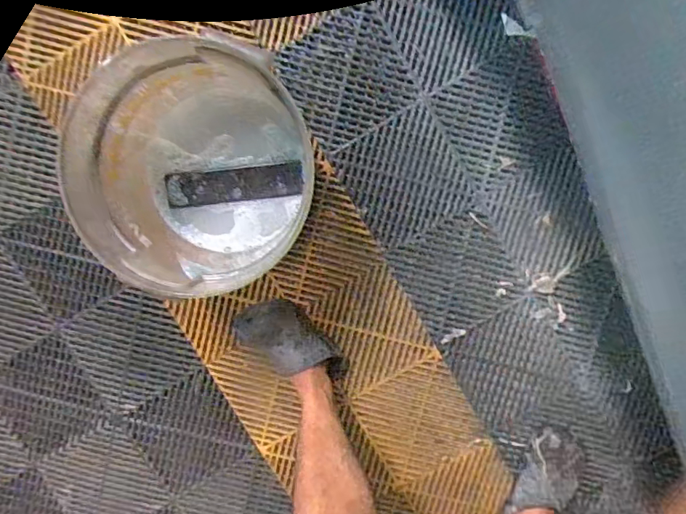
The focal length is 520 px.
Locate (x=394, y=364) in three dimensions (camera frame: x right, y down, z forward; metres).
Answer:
(0.095, 0.201, 0.973)

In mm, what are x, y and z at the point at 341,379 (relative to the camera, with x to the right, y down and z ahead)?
(-2, 226, 966)

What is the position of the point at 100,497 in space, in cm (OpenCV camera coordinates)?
(-44.6, 44.4, 96.3)

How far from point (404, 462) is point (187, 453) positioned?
0.408 metres

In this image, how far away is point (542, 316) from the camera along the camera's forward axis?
0.942 meters

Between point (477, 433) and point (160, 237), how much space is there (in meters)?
0.669

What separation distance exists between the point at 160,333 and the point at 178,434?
7.64 inches

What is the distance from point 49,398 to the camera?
0.967m

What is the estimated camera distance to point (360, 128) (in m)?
0.879

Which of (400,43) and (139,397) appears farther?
(139,397)

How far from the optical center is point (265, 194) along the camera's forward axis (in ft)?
2.726

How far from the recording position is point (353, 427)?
984 mm

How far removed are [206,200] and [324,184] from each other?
0.648ft

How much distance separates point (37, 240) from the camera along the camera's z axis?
3.013 feet

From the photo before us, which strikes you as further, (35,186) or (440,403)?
(440,403)

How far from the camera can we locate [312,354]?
864 millimetres

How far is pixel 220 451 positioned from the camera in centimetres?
98.3

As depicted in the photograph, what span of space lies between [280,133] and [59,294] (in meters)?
0.464

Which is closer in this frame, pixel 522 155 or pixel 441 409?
pixel 522 155

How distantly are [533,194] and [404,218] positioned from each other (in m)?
0.226

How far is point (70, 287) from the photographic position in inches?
35.18
